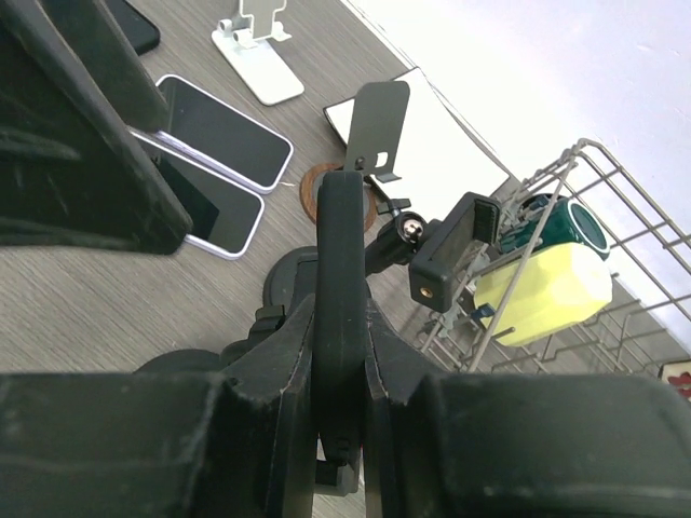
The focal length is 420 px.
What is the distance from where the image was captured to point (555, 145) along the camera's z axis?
64.3 centimetres

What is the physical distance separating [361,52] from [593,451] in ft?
2.149

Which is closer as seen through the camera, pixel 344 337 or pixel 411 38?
pixel 344 337

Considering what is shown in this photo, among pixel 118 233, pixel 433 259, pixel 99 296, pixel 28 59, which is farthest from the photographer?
pixel 99 296

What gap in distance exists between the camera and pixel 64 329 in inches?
12.25

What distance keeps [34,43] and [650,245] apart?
773mm

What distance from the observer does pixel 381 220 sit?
49.6 centimetres

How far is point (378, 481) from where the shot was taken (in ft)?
0.211

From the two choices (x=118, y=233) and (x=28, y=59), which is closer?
(x=28, y=59)

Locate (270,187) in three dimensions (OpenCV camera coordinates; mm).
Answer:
(-78, -73, 431)

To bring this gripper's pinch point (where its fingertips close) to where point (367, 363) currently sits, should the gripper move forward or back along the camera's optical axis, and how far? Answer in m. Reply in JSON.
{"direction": "back", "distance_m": 0.061}

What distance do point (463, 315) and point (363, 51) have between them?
1.327 feet

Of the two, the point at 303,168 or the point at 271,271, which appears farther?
the point at 303,168

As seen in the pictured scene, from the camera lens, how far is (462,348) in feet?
1.569

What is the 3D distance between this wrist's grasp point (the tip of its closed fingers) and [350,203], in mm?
48

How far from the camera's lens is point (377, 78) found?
599mm

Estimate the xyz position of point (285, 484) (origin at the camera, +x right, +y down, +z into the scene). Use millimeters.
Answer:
(-10, 35, 65)

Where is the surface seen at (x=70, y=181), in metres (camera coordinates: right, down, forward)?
(-0.062, -0.017, 0.094)

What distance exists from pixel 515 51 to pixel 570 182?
220mm

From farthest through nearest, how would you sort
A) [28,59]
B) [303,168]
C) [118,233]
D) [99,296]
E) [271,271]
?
1. [303,168]
2. [271,271]
3. [99,296]
4. [118,233]
5. [28,59]

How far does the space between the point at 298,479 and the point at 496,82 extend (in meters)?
0.677

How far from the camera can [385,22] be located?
0.667 m

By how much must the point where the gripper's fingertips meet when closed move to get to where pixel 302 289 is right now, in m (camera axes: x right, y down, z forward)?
(-0.015, -0.006, 0.016)

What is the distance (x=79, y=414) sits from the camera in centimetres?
3.2

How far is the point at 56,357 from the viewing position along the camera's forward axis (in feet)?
0.992

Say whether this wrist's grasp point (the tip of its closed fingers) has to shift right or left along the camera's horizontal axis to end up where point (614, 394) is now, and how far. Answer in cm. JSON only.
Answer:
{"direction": "right", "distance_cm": 2.4}
